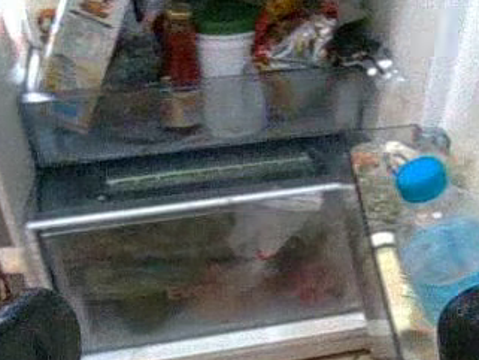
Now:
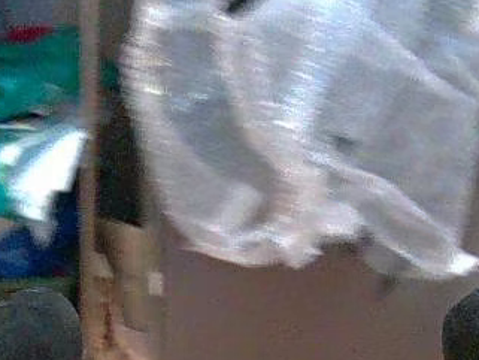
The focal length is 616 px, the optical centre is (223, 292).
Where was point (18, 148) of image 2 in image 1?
out of view
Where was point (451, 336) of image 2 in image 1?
on the gripper
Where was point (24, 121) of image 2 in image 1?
out of view
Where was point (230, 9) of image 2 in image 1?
out of view
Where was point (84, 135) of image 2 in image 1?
out of view
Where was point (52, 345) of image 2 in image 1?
on the gripper
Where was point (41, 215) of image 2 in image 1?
out of view
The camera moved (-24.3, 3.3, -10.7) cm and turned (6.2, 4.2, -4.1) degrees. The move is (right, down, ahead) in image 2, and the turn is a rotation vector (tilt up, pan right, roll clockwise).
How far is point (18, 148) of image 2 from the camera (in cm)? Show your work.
Match in image 1: out of view, so can't triangulate
Depth ~ 85.5 cm
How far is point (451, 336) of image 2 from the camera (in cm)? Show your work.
Match in image 1: it moves with the camera, so can't triangulate
Depth ~ 10.2 cm
